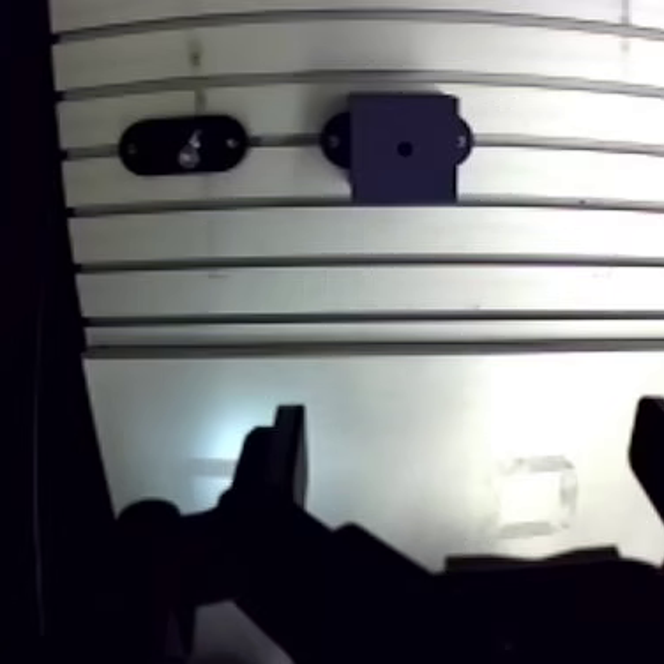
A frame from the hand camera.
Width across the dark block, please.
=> Roughly 0.074 metres.
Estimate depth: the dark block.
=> Roughly 0.445 metres.
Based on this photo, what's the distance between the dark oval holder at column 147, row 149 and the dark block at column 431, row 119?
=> Roughly 0.222 metres.
